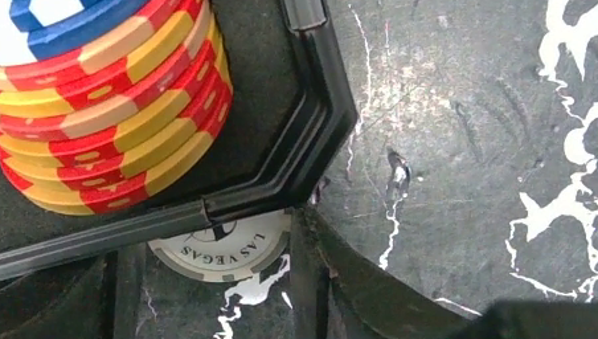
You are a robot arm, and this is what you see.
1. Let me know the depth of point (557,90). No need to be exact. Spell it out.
fifteen centimetres
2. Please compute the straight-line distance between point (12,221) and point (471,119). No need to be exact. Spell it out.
eleven centimetres
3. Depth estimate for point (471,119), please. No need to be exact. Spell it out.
fifteen centimetres
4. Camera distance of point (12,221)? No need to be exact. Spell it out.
nine centimetres
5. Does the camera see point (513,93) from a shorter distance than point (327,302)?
nope
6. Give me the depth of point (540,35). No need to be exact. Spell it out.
fourteen centimetres
